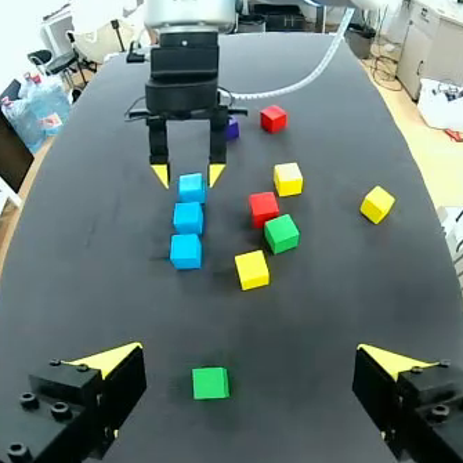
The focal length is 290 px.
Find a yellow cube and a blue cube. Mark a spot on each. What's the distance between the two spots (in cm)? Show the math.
Yellow cube: pixel (252, 267), depth ≈ 31.2 cm
Blue cube: pixel (184, 243), depth ≈ 32.9 cm
Difference in the image plane ≈ 8.1 cm
Depth difference = 32.9 - 31.2 = 1.7 cm
Straight-line distance = √(difference in the image plane² + depth difference²) = √(8.1² + 1.7²) = 8.3 cm
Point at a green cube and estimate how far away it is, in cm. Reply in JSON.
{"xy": [282, 235], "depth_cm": 32.6}
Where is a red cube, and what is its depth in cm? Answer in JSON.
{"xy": [264, 205], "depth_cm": 34.6}
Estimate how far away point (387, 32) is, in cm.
192.1
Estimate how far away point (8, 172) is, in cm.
137.2
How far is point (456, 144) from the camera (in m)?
1.494
